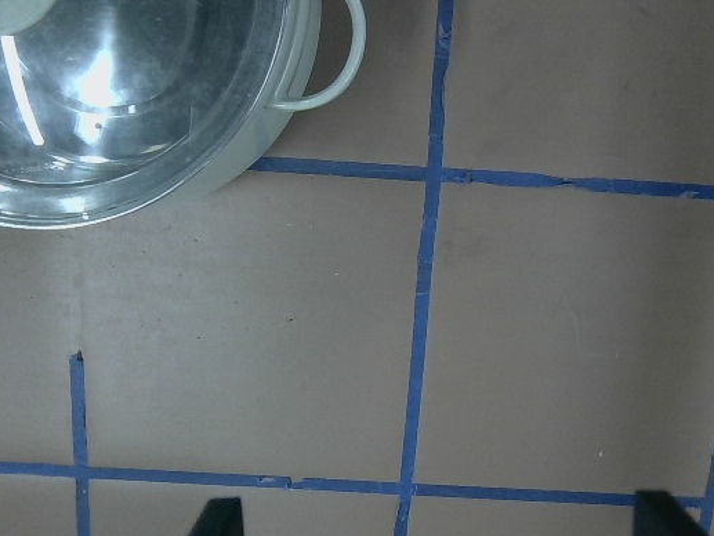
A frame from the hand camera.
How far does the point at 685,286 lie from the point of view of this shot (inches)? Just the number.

17.6

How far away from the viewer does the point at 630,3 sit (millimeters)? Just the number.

409

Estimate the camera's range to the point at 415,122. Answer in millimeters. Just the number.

429

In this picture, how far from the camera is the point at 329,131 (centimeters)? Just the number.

43.2

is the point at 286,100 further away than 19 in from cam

No.

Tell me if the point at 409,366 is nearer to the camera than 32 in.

Yes.

